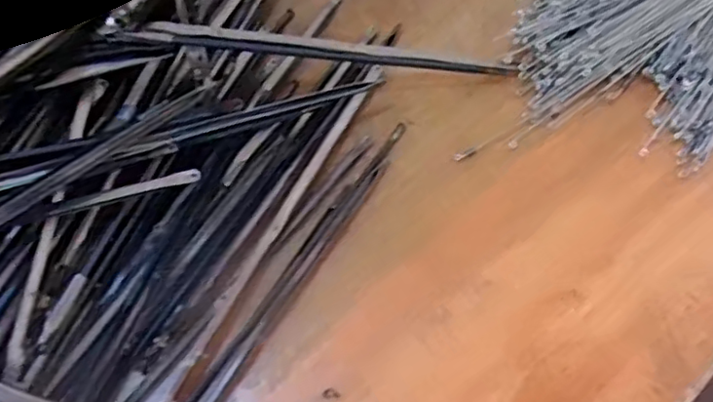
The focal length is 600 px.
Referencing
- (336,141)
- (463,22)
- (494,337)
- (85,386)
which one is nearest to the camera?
(85,386)

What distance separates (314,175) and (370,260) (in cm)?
4.4

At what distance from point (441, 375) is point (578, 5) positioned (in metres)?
0.178

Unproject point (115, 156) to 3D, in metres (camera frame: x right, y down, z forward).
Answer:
(-0.086, -0.016, 0.213)

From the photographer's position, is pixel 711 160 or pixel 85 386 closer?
pixel 85 386

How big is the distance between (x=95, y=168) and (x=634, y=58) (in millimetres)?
237

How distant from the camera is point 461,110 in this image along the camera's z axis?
0.888 feet

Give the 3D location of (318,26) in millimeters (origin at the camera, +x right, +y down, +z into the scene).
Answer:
(-18, -85, 291)

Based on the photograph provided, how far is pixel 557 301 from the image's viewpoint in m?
0.235

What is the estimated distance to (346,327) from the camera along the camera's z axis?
0.228 m

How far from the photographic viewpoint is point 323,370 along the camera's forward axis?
222 millimetres

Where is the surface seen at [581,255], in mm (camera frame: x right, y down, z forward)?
(92, 22, 243)

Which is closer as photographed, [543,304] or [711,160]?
[543,304]

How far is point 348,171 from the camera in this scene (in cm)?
25.6

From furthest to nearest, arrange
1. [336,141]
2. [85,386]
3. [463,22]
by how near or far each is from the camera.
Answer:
1. [463,22]
2. [336,141]
3. [85,386]

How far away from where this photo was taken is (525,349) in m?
0.227

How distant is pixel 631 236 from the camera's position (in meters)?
0.247

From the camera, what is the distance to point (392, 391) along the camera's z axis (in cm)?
22.1

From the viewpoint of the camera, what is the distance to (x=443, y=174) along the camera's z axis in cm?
25.7

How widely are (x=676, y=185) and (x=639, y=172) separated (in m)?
0.016

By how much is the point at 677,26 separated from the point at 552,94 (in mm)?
74

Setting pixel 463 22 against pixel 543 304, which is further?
pixel 463 22

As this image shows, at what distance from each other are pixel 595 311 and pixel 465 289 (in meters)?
0.052
